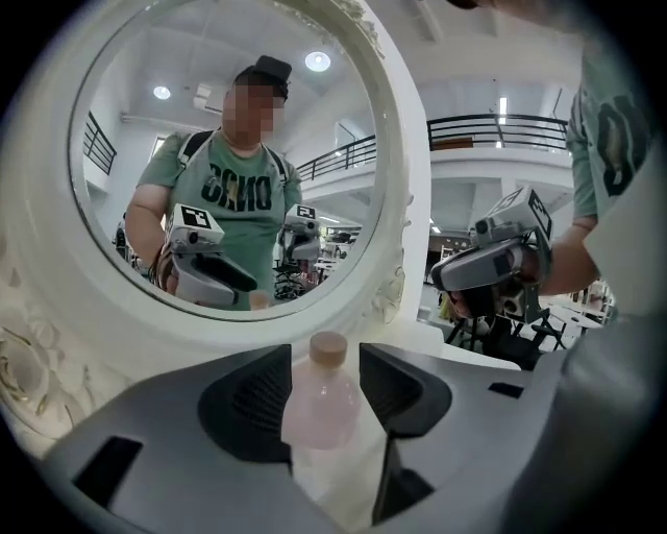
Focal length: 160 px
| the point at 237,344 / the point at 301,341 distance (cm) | 6.3 |
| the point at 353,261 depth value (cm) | 26.7 |
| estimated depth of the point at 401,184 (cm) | 29.6 |
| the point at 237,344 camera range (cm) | 10.9 |
